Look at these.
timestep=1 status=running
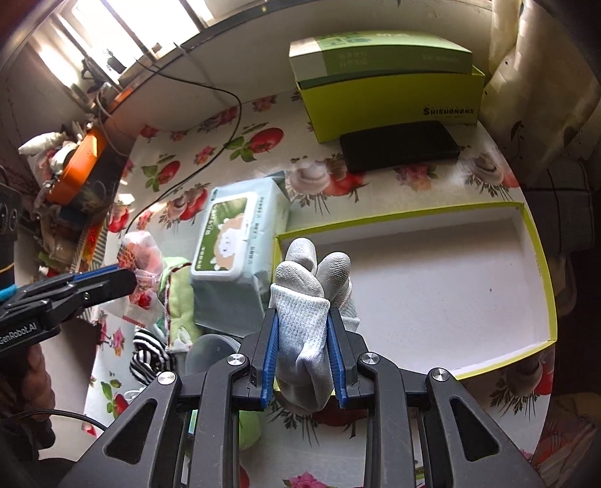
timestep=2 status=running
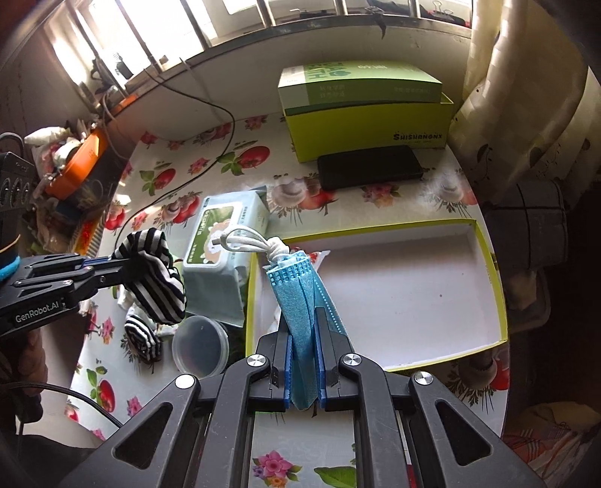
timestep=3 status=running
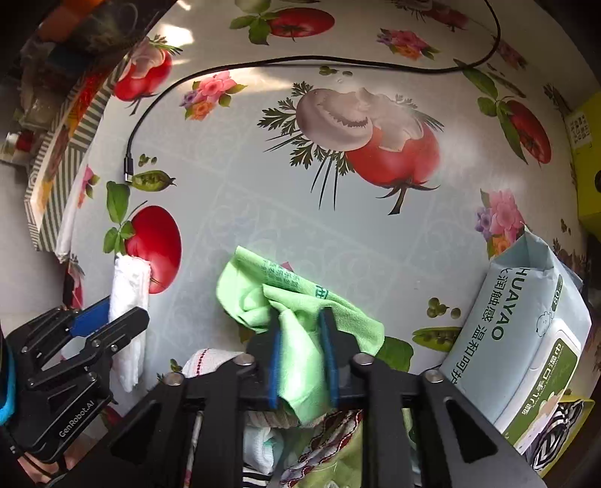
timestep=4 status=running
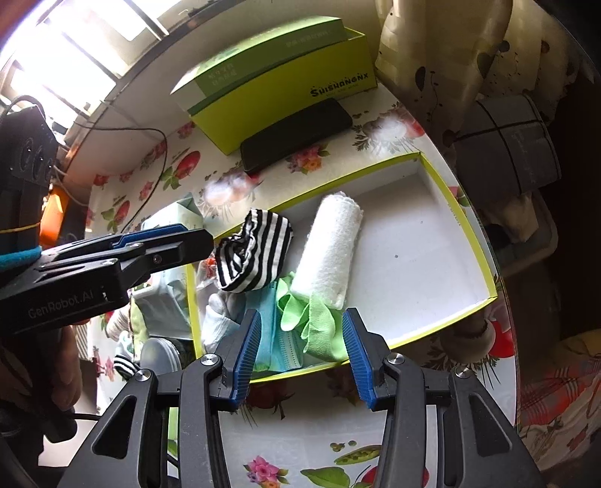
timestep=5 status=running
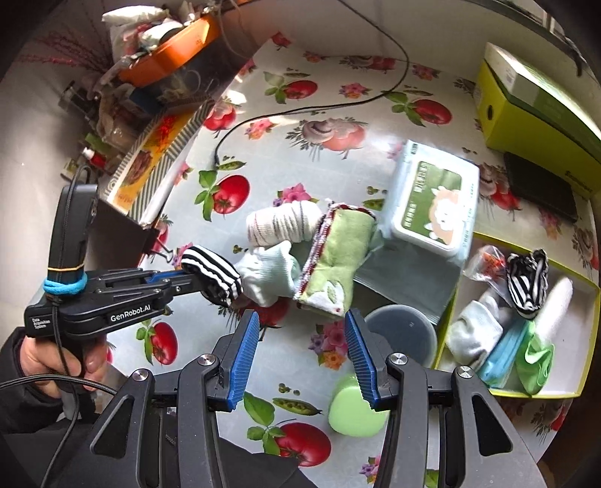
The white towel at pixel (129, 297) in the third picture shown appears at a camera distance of 0.129 metres.
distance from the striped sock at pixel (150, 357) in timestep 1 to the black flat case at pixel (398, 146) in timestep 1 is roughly 0.422 metres
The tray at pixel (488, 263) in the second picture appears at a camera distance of 0.201 metres.
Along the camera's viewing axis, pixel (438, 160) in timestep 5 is 0.189 metres out.
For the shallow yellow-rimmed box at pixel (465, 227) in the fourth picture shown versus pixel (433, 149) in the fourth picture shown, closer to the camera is the shallow yellow-rimmed box at pixel (465, 227) in the fourth picture shown.
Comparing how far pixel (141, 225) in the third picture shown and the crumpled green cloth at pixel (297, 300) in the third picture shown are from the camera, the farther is pixel (141, 225) in the third picture shown.
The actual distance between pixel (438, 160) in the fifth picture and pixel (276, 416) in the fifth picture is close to 0.330 metres.
